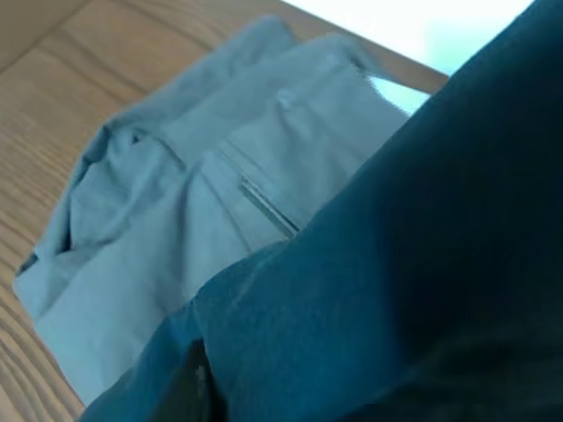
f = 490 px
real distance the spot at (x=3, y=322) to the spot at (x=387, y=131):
262 millimeters.
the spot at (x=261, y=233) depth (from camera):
273 millimeters.
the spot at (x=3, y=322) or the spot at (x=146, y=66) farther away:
The spot at (x=146, y=66).
